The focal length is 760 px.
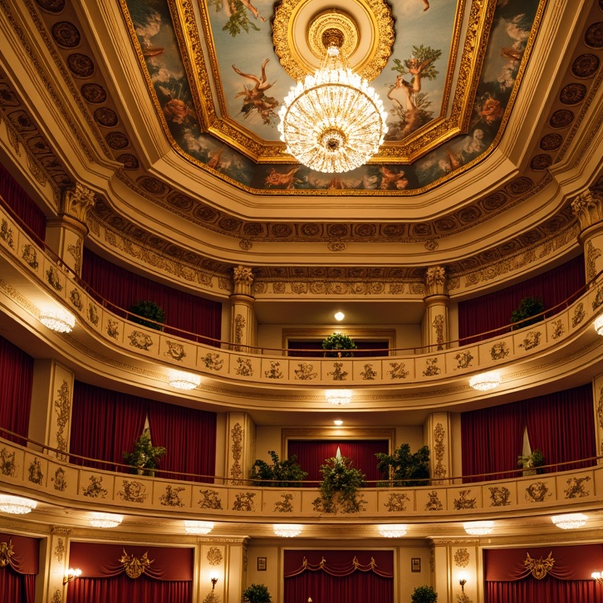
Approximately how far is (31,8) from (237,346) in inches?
473

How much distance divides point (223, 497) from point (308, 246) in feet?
29.4

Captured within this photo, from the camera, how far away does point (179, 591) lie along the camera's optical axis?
888 inches

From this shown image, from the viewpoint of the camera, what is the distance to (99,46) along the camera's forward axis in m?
17.1

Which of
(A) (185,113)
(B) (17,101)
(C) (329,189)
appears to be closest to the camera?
(B) (17,101)

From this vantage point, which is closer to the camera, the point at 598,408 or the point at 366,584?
the point at 598,408

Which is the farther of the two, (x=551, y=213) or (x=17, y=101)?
(x=551, y=213)

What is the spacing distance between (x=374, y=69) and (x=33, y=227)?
31.4 feet

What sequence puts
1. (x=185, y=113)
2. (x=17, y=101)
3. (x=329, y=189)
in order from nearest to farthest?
(x=17, y=101)
(x=185, y=113)
(x=329, y=189)

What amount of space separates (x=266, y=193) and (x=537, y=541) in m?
13.5

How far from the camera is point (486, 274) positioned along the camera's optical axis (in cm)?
2532

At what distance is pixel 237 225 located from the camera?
83.7ft

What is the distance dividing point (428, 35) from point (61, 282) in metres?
10.7

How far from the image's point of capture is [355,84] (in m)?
16.4

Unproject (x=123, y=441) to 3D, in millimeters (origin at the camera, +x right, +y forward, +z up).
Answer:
(-5297, 22818, -4173)

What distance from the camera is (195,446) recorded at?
80.7ft

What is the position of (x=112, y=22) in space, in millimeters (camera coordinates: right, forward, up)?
(-4022, 16898, 5935)

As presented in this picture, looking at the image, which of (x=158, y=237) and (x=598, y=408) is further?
(x=158, y=237)

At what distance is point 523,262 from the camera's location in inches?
952

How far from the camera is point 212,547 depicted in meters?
23.0

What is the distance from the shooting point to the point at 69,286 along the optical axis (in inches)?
749

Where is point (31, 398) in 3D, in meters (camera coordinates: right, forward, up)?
(-6.83, 19.57, -2.46)

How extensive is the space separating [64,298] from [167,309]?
291 inches
